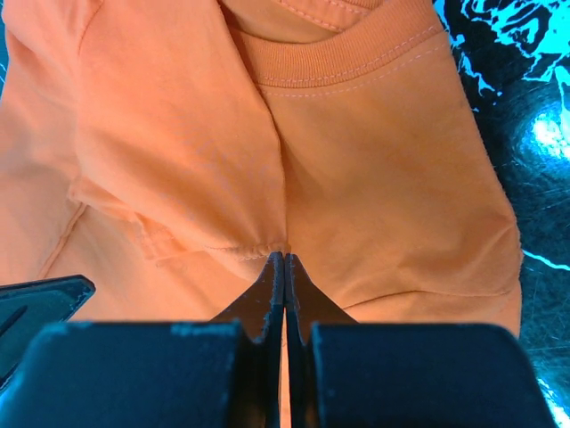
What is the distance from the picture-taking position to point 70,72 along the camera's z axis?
211 mm

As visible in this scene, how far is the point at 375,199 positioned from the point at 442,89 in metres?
0.052

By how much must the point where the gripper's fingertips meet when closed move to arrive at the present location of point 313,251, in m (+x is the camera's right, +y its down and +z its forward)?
(0.015, -0.001, 0.035)

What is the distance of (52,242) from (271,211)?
273 mm

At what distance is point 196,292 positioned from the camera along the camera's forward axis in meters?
0.253

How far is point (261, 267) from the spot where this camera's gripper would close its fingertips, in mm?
25

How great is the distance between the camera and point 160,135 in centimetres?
19.6

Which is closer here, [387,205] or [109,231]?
[387,205]

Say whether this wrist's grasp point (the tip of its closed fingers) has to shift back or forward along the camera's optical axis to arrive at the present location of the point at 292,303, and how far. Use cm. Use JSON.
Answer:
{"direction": "back", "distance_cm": 5.6}

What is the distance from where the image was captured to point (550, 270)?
0.448 feet

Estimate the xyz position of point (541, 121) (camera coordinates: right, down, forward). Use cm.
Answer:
(8.9, -3.4, 12.1)

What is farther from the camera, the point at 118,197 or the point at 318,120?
the point at 118,197

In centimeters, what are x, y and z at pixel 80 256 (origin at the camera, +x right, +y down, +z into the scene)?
(-19.2, 3.5, 31.9)

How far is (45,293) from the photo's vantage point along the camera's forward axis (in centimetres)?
21.4

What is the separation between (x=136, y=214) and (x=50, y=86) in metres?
0.103

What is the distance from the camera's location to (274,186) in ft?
0.563

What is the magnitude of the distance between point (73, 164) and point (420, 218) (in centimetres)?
26.2

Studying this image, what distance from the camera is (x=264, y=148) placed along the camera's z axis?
0.170 m

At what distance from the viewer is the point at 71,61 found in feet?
0.672

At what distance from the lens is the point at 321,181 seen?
0.168 m

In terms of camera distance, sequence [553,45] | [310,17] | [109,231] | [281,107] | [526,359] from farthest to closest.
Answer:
[109,231] > [281,107] > [310,17] > [553,45] > [526,359]

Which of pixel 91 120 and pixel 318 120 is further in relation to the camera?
pixel 91 120

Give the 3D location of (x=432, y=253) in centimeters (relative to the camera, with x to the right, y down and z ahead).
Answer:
(6.4, 1.6, 15.4)

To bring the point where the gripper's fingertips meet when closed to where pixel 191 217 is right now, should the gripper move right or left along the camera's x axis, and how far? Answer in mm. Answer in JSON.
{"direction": "left", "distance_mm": 48}

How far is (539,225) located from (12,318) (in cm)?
27.7

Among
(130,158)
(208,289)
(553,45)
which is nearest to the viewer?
(553,45)

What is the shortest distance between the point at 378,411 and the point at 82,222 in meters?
0.322
